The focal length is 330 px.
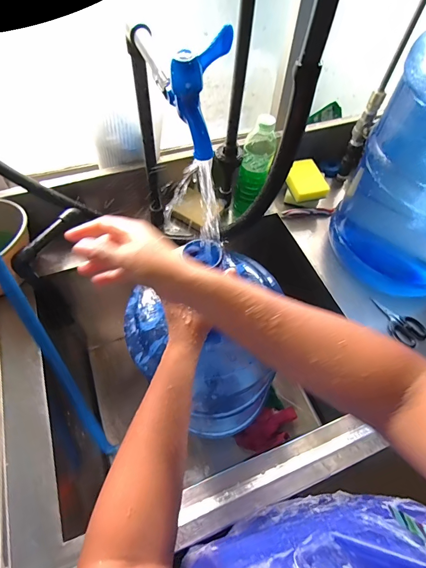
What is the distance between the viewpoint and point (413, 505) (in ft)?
0.77

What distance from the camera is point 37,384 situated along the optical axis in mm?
508

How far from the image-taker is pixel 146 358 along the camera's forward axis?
0.47 metres

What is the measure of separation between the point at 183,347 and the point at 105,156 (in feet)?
1.50

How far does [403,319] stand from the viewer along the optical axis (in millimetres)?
599

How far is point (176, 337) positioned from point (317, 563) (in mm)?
246

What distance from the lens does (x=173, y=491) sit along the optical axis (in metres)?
0.32

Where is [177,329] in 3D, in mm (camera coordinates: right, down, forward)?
(-42, 54, 392)

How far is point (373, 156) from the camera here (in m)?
0.50

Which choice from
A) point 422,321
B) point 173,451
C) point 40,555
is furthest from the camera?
point 422,321

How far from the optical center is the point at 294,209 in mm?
714

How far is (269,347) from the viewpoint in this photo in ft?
1.01

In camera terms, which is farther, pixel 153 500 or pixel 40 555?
pixel 40 555

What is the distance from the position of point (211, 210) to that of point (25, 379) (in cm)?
39.6

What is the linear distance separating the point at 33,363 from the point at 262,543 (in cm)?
43.7

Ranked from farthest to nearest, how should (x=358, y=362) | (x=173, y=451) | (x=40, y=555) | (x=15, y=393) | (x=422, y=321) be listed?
(x=422, y=321)
(x=15, y=393)
(x=40, y=555)
(x=173, y=451)
(x=358, y=362)

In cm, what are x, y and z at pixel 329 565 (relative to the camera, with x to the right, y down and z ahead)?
(6.7, 16.3, 19.0)

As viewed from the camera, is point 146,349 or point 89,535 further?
point 146,349

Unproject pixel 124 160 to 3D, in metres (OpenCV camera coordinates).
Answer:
(-0.174, -0.242, 0.648)

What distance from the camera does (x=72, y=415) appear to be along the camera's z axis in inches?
23.08

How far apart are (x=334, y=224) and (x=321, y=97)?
0.36 metres

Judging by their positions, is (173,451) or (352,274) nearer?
(173,451)

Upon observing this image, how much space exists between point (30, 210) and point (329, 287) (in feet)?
1.93
